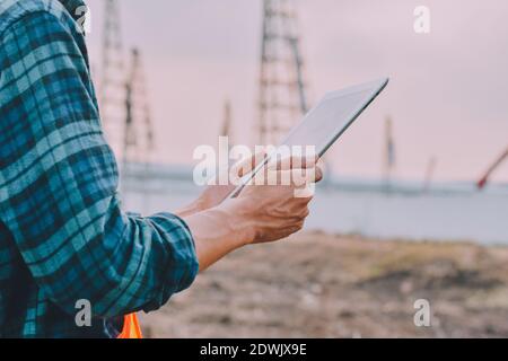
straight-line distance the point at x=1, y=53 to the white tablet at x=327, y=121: 42 cm
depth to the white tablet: 149 cm
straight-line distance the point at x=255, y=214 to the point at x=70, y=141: 24 cm
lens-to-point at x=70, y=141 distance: 122 cm
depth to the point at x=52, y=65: 123 cm
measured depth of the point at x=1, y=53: 123 cm
